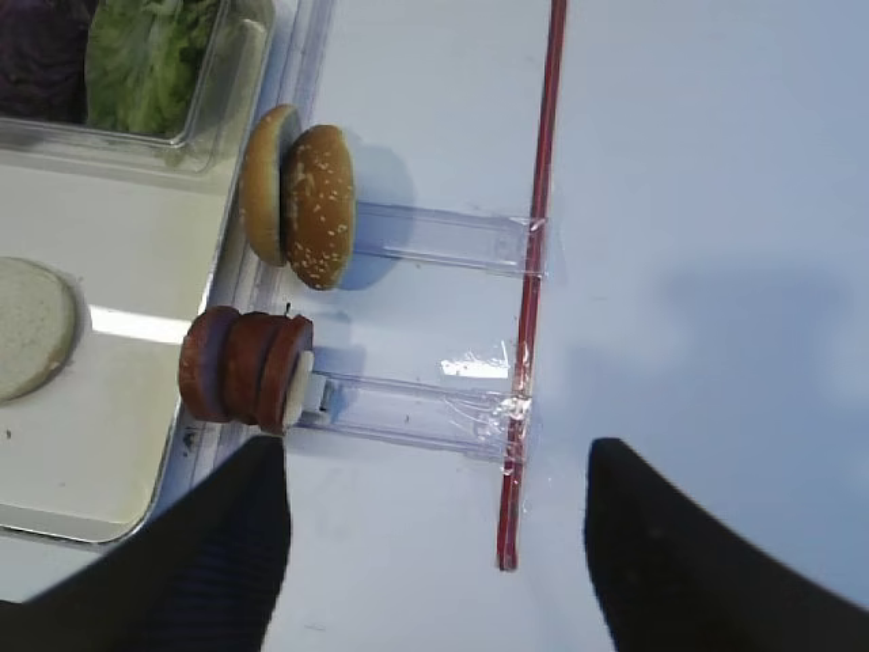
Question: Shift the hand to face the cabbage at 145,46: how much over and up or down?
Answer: Left by 18.6 cm and up by 7.0 cm

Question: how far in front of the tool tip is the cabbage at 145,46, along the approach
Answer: 36.4 cm

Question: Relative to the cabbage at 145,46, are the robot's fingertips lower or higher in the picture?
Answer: Lower

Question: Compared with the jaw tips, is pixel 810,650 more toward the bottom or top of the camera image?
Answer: Bottom

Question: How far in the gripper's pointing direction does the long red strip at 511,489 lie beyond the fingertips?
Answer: 21.6 cm

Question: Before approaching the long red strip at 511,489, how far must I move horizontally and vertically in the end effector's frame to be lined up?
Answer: Right by 4.3 cm and down by 16.4 cm

